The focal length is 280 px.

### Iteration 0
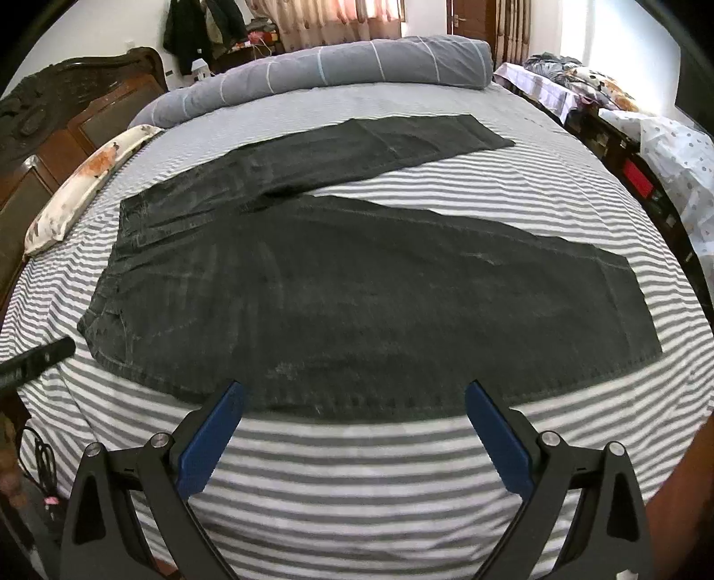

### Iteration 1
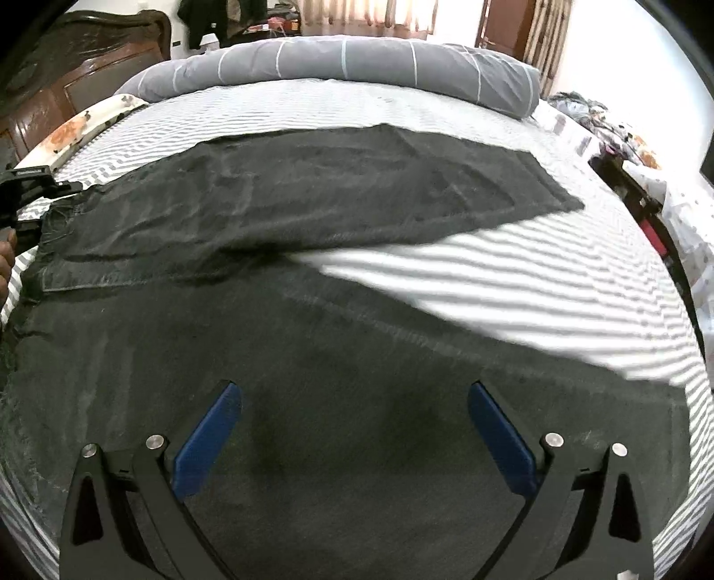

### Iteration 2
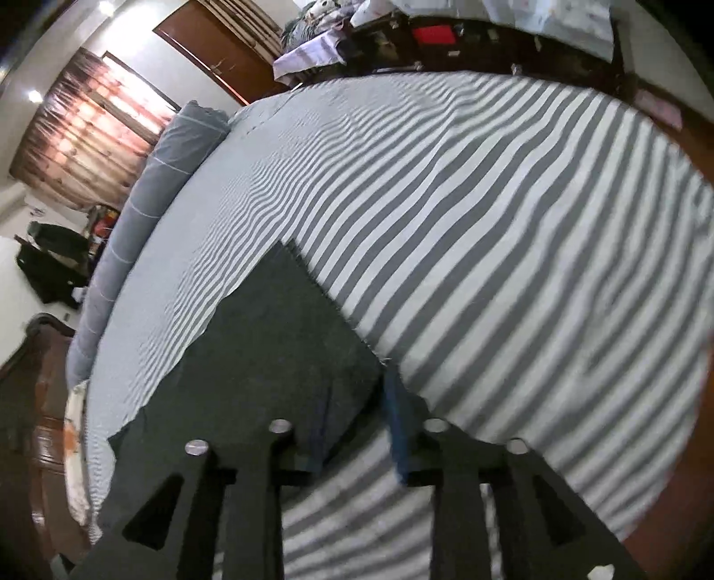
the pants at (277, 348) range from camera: 7.2 inches
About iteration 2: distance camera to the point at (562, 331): 3.8 inches
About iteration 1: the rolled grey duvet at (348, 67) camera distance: 22.4 inches
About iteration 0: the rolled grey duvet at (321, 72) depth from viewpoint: 27.6 inches
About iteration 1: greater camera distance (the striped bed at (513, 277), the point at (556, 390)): The striped bed at (513, 277)
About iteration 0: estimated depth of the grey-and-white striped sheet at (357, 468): 7.1 inches
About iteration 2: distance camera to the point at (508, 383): 4.1 inches
